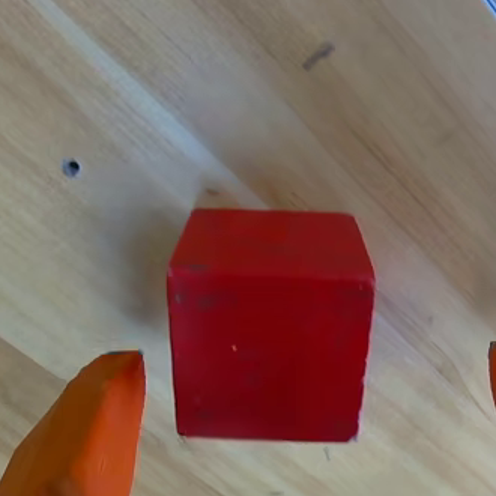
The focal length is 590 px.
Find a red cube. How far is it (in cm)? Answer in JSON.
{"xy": [271, 325], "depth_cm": 11.6}
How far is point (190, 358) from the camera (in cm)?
12.0
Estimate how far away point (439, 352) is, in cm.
16.6
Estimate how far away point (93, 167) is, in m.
0.141
